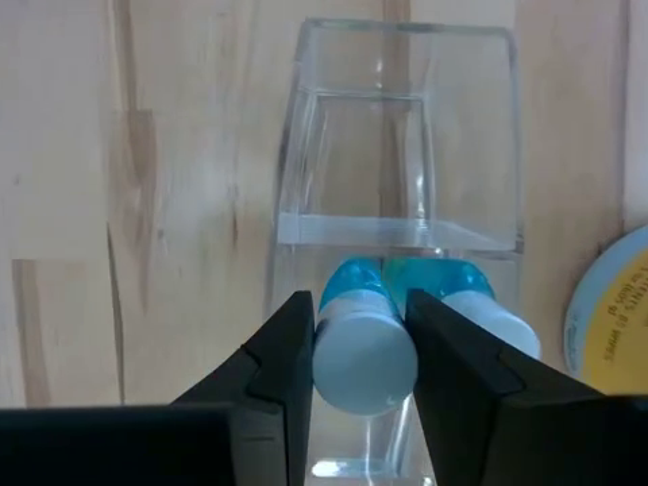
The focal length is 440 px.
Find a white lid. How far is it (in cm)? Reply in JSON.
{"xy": [363, 359], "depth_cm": 8.6}
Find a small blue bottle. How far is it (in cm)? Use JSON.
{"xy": [451, 278], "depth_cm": 12.3}
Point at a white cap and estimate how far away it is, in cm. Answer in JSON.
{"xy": [471, 303], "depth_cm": 10.5}
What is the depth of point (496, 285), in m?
0.192
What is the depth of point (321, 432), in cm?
20.9
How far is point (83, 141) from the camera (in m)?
0.188
